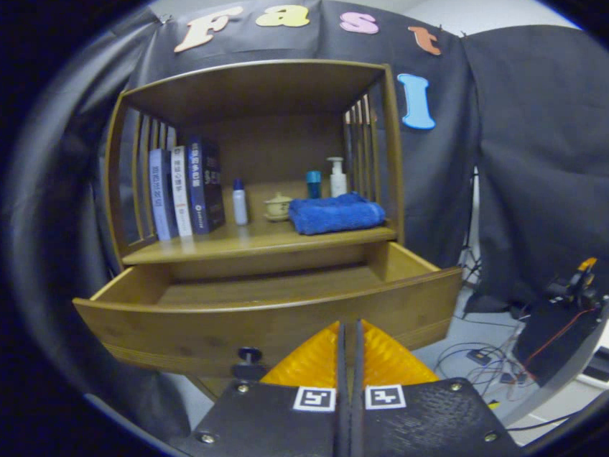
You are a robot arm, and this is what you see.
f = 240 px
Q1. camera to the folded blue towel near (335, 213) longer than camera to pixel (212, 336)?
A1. Yes

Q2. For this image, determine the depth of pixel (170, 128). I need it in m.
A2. Around 0.571 metres

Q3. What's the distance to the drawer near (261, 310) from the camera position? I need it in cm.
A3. Around 20.6 centimetres

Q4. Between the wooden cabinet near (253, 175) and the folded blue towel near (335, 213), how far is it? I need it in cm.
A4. Around 38.5 centimetres

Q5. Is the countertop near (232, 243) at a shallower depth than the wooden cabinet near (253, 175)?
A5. Yes

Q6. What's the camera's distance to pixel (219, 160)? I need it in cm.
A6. Around 68.1 centimetres

